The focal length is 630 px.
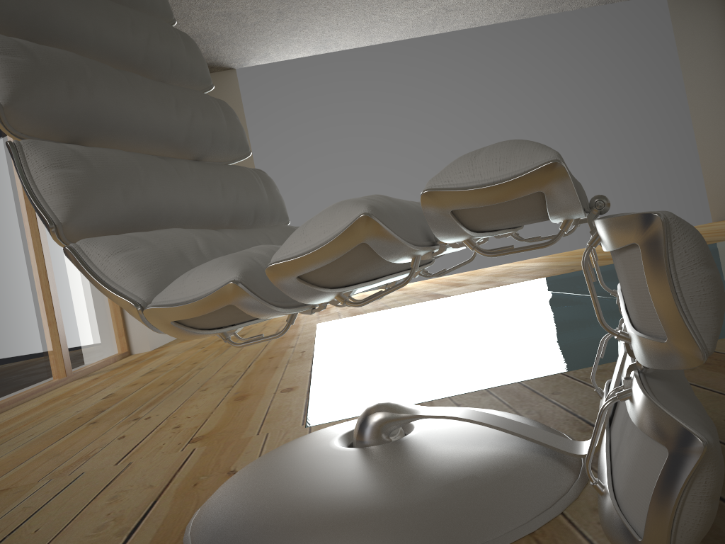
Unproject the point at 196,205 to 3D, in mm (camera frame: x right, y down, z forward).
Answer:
(-242, -69, 916)

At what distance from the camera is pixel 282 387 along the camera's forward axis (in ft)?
5.82

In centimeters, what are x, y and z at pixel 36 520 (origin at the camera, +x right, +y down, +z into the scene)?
(-52, 43, 101)

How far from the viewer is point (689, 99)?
6.59 m

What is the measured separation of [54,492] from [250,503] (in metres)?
0.59

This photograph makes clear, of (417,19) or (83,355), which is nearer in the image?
(83,355)

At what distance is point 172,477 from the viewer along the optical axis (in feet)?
3.59

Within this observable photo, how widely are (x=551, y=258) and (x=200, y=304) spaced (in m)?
5.53

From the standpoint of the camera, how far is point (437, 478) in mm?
709

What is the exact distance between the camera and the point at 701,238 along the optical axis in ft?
1.65

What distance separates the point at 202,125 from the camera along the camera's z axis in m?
1.06

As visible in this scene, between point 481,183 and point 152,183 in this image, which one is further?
point 152,183

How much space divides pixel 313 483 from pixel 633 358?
39 centimetres

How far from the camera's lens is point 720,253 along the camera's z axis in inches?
122

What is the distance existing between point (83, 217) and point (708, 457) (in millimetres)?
664

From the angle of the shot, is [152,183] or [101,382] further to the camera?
[101,382]

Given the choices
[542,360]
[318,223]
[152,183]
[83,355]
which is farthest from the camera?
[83,355]

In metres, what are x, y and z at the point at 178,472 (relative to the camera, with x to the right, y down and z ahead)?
(-0.33, 0.39, 1.12)

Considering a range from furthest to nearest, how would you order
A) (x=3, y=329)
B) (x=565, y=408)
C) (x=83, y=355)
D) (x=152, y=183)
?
(x=83, y=355)
(x=3, y=329)
(x=565, y=408)
(x=152, y=183)

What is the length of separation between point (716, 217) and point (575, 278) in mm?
4198

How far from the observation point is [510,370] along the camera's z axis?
141 cm

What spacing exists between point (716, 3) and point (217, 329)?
24.9 feet

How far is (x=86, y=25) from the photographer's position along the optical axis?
0.93m
